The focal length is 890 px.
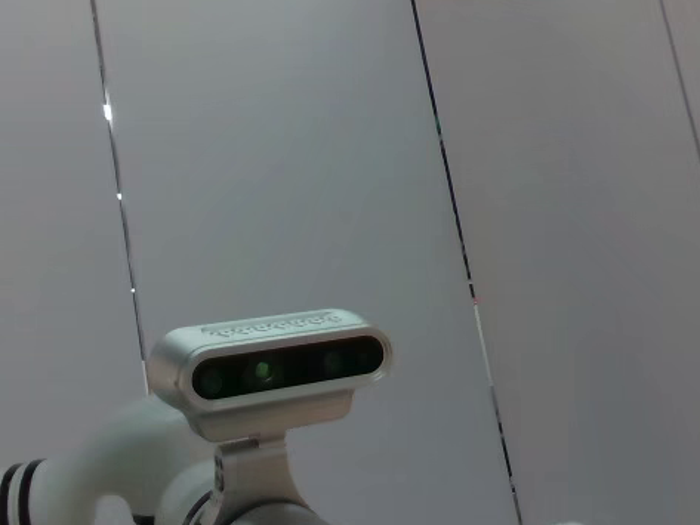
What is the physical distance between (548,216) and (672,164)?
189 millimetres

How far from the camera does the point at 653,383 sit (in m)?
0.827

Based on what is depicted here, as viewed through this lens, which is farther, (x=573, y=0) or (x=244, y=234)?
(x=244, y=234)

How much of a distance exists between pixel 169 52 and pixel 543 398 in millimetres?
580

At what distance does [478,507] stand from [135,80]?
630 millimetres

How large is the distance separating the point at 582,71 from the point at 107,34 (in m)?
0.526

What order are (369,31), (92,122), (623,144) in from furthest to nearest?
(369,31) → (92,122) → (623,144)

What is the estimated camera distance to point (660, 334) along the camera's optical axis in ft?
2.668

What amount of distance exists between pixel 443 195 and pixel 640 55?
0.362 m

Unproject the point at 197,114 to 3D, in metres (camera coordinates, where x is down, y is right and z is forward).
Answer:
(-0.170, -0.174, 1.044)

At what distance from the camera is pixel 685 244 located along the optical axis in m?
0.775

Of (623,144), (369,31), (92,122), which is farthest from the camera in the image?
(369,31)

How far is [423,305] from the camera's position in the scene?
1081 millimetres

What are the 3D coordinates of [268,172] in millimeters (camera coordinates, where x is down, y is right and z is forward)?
(-105, -95, 1055)

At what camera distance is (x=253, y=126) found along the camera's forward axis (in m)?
1.062

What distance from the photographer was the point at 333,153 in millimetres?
1088

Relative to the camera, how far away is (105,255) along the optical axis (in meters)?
0.973

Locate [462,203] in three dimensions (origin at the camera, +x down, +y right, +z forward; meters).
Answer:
(-0.074, 0.140, 1.108)

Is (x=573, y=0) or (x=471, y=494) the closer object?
(x=573, y=0)

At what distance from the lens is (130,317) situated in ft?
3.171

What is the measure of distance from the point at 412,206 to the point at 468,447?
0.301 meters

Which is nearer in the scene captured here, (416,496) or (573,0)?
(573,0)

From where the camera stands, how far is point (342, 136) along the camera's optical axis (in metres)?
1.096
